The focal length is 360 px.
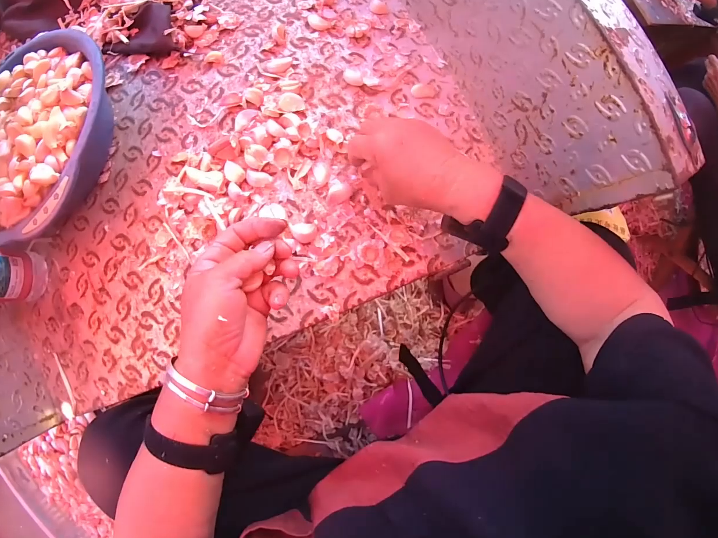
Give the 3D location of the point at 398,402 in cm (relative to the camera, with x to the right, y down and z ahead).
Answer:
(7.6, 24.1, 61.9)

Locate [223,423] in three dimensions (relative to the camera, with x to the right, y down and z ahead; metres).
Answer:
(-0.097, 0.113, 0.230)

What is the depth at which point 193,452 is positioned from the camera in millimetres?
212

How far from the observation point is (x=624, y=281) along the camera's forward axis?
234 millimetres

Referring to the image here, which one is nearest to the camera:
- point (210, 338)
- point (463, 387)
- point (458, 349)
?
point (210, 338)

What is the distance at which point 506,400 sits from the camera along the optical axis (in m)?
0.256

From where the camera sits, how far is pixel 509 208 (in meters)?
0.263

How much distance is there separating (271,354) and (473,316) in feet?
1.416

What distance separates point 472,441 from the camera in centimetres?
26.6

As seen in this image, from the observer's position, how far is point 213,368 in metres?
0.220

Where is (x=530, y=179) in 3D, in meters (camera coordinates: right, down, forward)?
(0.193, -0.100, 0.361)

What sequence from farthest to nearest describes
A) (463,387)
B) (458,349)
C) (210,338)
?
(458,349) → (463,387) → (210,338)

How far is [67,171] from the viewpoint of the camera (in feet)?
0.815

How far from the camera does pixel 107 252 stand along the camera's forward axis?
1.134 ft

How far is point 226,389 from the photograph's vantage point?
23.0cm

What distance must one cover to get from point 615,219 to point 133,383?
2.362 feet

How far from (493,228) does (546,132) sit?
0.132m

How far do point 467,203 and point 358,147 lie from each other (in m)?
0.112

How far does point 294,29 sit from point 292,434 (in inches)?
29.37

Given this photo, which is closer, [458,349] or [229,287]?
[229,287]

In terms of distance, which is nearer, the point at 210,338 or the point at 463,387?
the point at 210,338

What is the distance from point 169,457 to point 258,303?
0.142m
